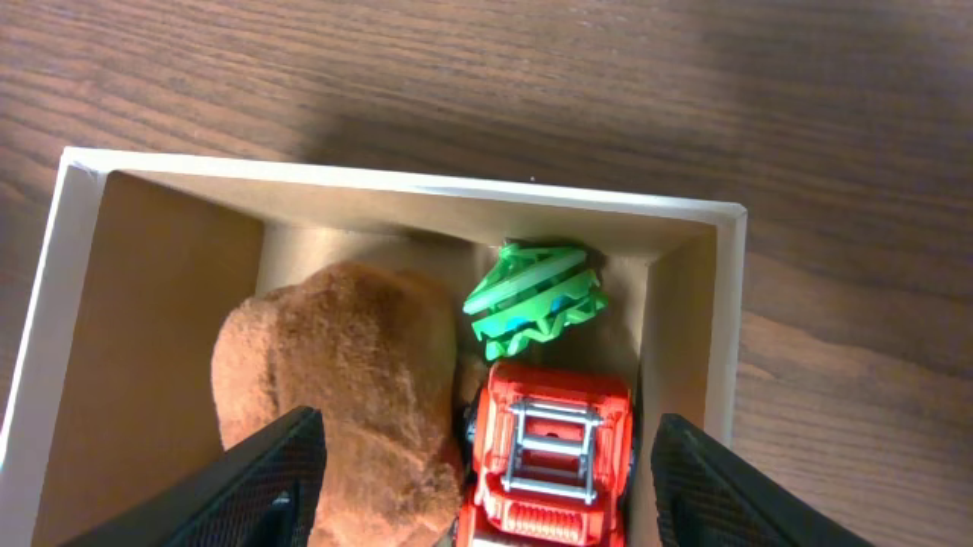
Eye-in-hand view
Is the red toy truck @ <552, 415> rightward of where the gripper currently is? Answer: Yes
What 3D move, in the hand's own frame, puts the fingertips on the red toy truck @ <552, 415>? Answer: 2.2 cm right; 3.4 cm down; 5.0 cm forward
